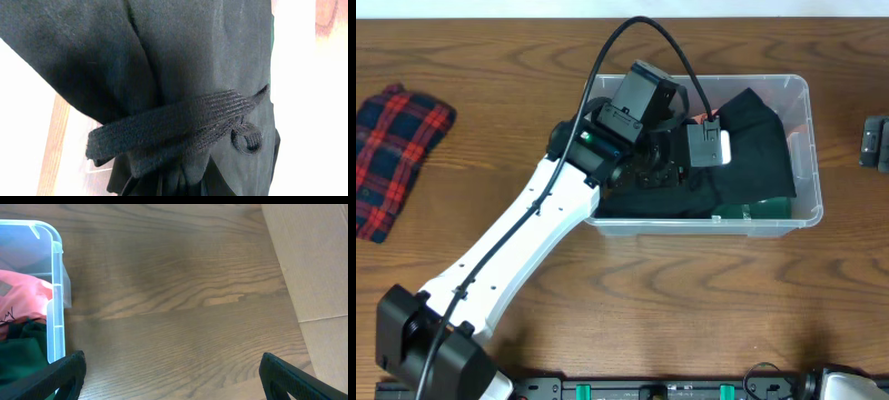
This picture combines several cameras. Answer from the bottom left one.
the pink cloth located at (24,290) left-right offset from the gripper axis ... 24.7 cm left
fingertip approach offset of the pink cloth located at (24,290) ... 19.8 cm
